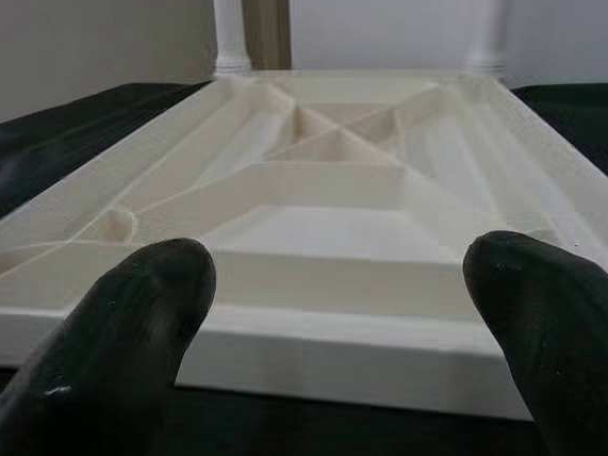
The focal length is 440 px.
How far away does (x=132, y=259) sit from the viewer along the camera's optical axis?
8.1 centimetres

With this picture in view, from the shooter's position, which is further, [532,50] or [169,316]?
[532,50]

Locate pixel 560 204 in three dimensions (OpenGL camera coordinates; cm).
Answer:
(14.8, 1.4, -24.6)

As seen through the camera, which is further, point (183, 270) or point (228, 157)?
point (228, 157)

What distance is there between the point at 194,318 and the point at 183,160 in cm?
26.2

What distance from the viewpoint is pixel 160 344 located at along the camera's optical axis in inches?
2.82

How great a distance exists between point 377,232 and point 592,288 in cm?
18.9

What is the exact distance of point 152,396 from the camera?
0.07 metres

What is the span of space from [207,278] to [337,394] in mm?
83

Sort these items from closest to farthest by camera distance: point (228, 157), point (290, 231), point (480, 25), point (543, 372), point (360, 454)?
point (543, 372) < point (360, 454) < point (290, 231) < point (228, 157) < point (480, 25)

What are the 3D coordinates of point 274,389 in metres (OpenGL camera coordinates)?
(-0.011, -0.059, -0.159)

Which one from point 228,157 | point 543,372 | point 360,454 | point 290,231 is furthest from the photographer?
point 228,157

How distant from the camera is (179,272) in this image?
84 millimetres

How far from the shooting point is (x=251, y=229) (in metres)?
0.26

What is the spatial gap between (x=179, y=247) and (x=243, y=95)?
433 mm

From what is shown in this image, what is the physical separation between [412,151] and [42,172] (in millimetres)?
308

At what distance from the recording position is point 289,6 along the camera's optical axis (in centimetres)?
56.1

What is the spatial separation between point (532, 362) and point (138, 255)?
7.5cm

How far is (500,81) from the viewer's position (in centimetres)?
49.7

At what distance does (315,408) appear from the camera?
16.0cm

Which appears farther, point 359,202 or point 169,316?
point 359,202

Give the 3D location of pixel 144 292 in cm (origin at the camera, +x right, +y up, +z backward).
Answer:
(-2.6, -1.1, -7.1)

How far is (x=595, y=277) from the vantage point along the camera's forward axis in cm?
6.9
